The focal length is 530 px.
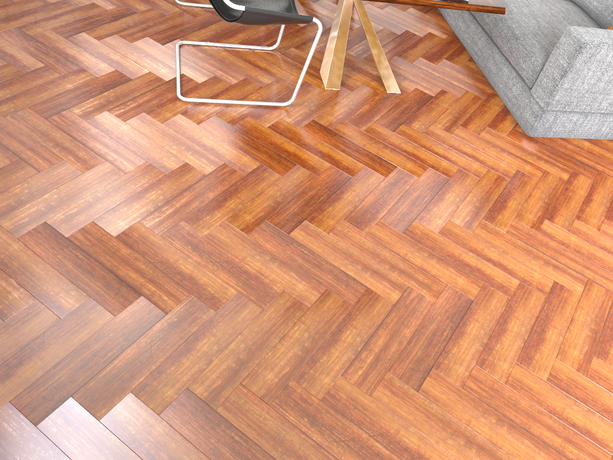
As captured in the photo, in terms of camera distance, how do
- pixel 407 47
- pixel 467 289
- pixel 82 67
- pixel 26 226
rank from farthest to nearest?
pixel 407 47, pixel 82 67, pixel 467 289, pixel 26 226

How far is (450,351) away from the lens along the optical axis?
2.17 m

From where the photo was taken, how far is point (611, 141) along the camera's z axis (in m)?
3.52

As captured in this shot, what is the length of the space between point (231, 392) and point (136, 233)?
844mm

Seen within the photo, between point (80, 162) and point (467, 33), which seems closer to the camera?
point (80, 162)

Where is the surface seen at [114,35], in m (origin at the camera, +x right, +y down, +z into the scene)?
(-1.21, -1.30, 3.34)

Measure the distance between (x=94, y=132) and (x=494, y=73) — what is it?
267cm

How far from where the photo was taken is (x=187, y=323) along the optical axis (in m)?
2.05

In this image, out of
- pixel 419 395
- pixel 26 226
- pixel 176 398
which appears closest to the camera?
pixel 176 398

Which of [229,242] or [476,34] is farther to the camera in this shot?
[476,34]

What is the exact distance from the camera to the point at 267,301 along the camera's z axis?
85.9 inches

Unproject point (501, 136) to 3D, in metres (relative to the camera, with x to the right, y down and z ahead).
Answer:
(1.22, -0.66, 3.33)

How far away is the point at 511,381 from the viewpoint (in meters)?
2.13

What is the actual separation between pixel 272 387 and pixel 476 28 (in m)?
3.22

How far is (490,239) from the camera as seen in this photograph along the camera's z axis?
105 inches

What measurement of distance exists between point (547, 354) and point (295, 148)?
1596mm

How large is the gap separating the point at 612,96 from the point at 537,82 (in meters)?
0.46

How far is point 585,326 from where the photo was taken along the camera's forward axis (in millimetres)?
2391

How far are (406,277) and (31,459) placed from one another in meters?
1.60

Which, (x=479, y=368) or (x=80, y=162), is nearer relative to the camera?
(x=479, y=368)

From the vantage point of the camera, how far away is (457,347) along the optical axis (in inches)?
86.4

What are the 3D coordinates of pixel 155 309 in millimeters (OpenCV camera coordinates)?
(-589, 264, 2068)

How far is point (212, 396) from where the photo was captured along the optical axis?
1871 millimetres
